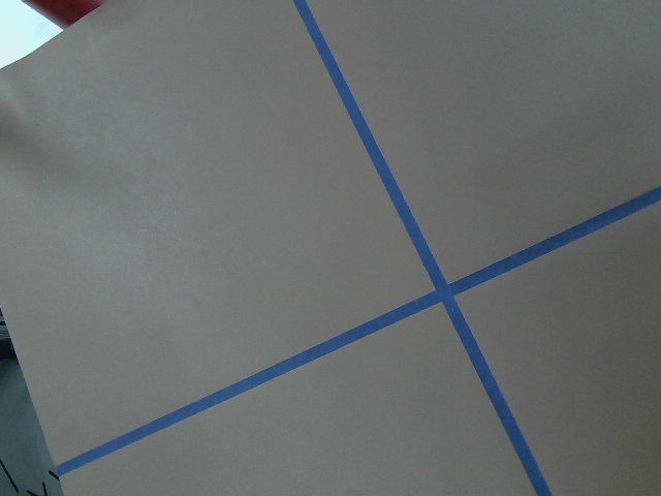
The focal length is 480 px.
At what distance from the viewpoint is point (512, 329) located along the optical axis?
373 millimetres

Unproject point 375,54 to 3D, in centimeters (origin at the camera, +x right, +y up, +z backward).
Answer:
(3.8, 17.0, -41.5)

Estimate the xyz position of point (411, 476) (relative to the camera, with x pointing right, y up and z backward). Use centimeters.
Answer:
(6.4, -18.0, -38.2)

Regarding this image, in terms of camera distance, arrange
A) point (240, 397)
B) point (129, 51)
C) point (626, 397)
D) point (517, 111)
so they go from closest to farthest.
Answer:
point (626, 397) < point (517, 111) < point (240, 397) < point (129, 51)

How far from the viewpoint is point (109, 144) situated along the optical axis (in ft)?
1.531

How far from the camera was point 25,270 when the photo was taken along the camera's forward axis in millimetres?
477

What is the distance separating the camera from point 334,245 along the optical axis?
16.15 inches

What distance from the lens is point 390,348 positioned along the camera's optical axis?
39.3 centimetres

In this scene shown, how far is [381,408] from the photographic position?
1.283 ft

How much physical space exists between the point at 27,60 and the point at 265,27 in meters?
0.262

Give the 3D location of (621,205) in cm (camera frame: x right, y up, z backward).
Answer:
(22.0, 3.5, -36.3)

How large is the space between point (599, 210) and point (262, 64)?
0.309 meters

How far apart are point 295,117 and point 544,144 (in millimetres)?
208

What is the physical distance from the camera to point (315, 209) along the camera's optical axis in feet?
1.366

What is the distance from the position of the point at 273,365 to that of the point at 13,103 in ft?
1.260

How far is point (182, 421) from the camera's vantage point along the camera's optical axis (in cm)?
42.8

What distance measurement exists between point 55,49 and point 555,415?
575 mm

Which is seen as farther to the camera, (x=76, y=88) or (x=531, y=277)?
(x=76, y=88)

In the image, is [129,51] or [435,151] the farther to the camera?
[129,51]

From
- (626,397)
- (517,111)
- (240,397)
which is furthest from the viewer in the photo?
(240,397)

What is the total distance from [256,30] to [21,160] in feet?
0.903

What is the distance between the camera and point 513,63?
0.389 m
